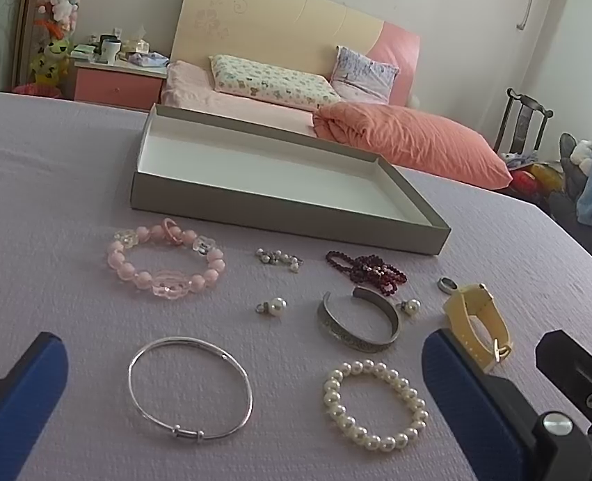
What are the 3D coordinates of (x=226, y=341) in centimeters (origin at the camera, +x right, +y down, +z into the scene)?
(-4.3, 6.3, 26.0)

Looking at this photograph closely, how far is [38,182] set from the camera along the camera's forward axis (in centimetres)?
33.1

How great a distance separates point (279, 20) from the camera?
2156 millimetres

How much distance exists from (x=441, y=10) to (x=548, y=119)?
1.120m

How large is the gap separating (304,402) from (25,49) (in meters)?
2.406

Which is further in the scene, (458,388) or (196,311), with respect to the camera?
(196,311)

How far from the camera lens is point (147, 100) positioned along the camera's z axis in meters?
1.933

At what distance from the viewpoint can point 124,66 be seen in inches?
71.40

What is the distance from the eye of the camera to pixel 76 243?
284mm

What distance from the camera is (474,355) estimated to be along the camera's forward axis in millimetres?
308

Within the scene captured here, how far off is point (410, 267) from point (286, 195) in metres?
0.153

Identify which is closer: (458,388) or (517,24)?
(458,388)

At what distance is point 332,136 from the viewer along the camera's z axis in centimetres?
170.3

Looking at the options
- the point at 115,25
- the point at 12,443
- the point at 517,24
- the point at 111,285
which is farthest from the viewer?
the point at 517,24

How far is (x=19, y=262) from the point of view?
0.246m

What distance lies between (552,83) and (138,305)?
11.103 ft

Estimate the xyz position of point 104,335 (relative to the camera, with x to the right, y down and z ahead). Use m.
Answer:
(-0.110, 0.057, 0.227)

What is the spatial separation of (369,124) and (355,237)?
1069 millimetres

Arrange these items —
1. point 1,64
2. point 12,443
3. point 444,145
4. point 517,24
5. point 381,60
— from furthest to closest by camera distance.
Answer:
point 517,24 → point 381,60 → point 1,64 → point 444,145 → point 12,443

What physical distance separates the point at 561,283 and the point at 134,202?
21.87 inches

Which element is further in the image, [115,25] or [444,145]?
[115,25]

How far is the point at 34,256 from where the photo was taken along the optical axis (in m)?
0.256

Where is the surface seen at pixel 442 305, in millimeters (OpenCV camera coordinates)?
(137, 60, 378)
